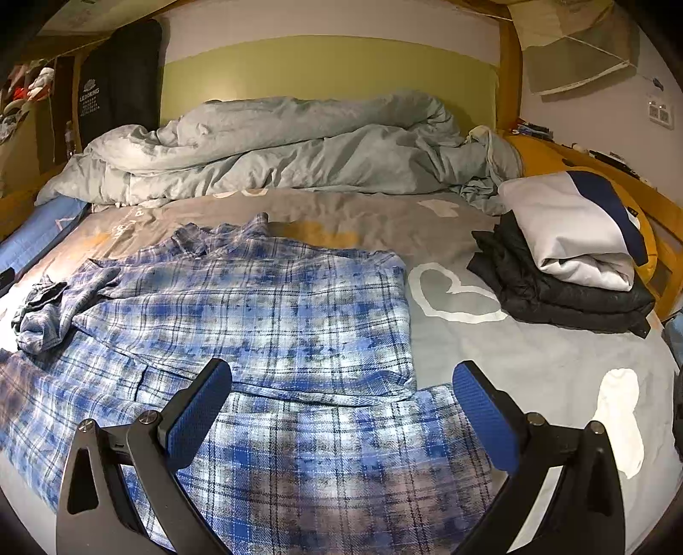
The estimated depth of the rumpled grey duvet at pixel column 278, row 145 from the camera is 59.7 centimetres.
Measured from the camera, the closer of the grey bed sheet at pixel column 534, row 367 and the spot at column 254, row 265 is the grey bed sheet at pixel column 534, row 367.
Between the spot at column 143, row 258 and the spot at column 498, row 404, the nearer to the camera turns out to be the spot at column 498, row 404.
